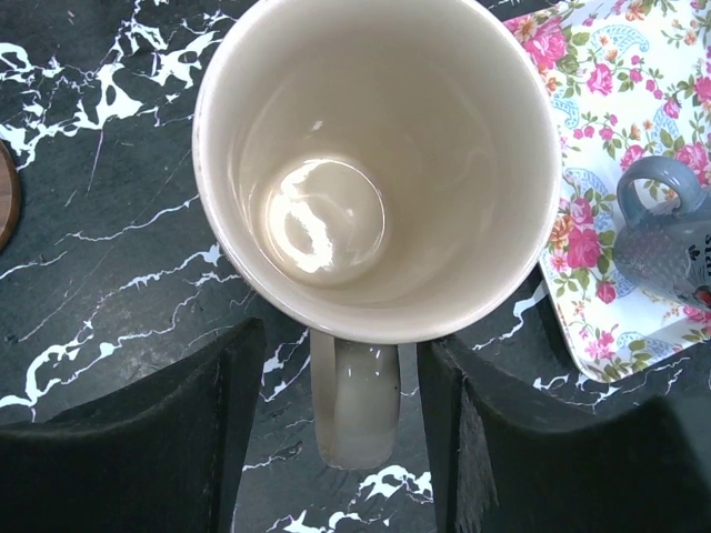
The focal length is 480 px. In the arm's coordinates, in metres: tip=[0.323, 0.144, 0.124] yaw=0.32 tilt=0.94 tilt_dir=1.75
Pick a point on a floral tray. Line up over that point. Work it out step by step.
Floral tray: at (651, 97)
Spot straight below the gripper: (337, 328)
Offset right in the image ≈ 0.213 m
Offset up in the image ≈ 0.131 m
Image right, in the arm's axes = (cos(yaw), sin(yaw)) = (cos(0.32), sin(0.32)) = (0.949, 0.315)
Image up, in the arm's axes = (-sin(yaw), cos(yaw)) = (-0.315, 0.949)
Move = offset right × image right + offset up × image up = 0.213 × (0.949, 0.315) + 0.131 × (-0.315, 0.949) = (0.161, 0.191) m
Goal = tip + move = (0.323, 0.144) + (0.161, 0.191) = (0.484, 0.335) m
Length of the move = √(0.161² + 0.191²) = 0.250 m
Already lined up (within 0.02 m)? 0.250 ≥ 0.02, so no
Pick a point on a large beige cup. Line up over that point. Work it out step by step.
Large beige cup: at (377, 141)
Spot straight below the gripper: (337, 328)
Offset right in the image ≈ 0.016 m
Offset up in the image ≈ 0.062 m
Image right, in the arm's axes = (cos(yaw), sin(yaw)) = (cos(0.32), sin(0.32)) = (0.949, 0.315)
Image up, in the arm's axes = (-sin(yaw), cos(yaw)) = (-0.315, 0.949)
Move = offset right × image right + offset up × image up = 0.016 × (0.949, 0.315) + 0.062 × (-0.315, 0.949) = (-0.004, 0.064) m
Goal = tip + move = (0.323, 0.144) + (-0.004, 0.064) = (0.319, 0.208) m
Length of the move = √((-0.004)² + 0.064²) = 0.064 m
Already lined up (within 0.02 m)? 0.064 ≥ 0.02, so no
